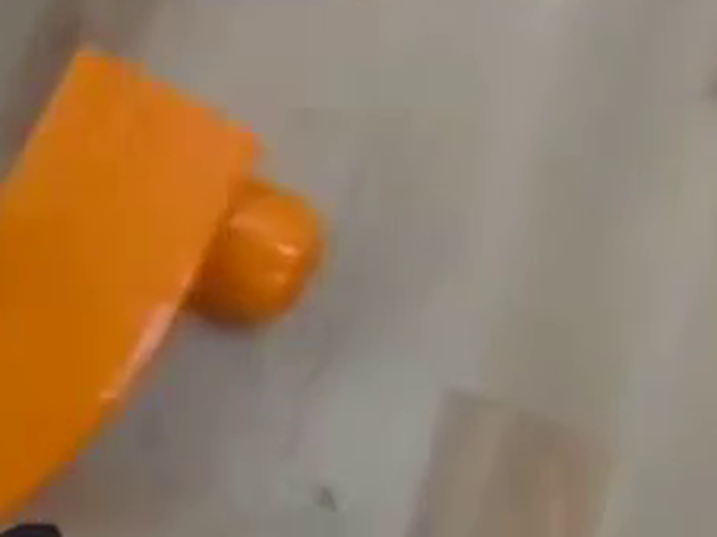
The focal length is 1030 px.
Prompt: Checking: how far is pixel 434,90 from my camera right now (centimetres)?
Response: 24.4cm

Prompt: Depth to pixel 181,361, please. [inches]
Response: 8.5in

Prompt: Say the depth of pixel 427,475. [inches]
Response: 8.9in

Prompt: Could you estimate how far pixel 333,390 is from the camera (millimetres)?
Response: 223mm

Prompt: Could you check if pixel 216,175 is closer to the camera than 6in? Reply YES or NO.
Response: NO

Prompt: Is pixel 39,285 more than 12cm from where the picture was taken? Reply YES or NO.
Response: YES

